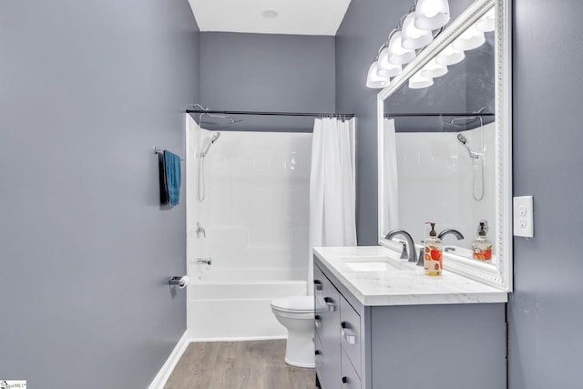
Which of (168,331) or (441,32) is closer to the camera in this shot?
(441,32)

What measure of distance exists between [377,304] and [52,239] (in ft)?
3.33

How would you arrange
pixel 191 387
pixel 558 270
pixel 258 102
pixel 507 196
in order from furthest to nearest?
1. pixel 258 102
2. pixel 191 387
3. pixel 507 196
4. pixel 558 270

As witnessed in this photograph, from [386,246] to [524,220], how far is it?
1297 mm

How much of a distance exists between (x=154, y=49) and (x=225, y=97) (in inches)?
64.2

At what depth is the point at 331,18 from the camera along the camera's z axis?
3672 mm

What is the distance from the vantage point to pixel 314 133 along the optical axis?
129 inches

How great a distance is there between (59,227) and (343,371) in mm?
1138

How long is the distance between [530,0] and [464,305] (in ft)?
3.08

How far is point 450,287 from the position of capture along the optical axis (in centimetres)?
134

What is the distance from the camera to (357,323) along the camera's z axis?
4.39 ft

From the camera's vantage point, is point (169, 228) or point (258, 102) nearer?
point (169, 228)

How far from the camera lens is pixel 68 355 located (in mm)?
1312

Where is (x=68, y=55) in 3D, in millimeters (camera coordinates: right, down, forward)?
(-732, -458, 1316)

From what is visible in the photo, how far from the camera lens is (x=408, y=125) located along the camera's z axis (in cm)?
218

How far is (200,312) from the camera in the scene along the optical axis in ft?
10.7

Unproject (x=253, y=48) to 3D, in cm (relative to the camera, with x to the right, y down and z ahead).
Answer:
(-38, -145, 399)

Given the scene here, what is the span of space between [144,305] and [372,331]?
1.36 meters

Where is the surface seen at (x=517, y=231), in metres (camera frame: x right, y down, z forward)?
(0.70, 0.11, 1.23)

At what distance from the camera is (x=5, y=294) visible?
3.30 feet

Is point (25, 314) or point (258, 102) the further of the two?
point (258, 102)

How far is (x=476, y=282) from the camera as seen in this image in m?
1.40

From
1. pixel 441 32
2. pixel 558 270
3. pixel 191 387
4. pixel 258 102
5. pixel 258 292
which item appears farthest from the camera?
pixel 258 102
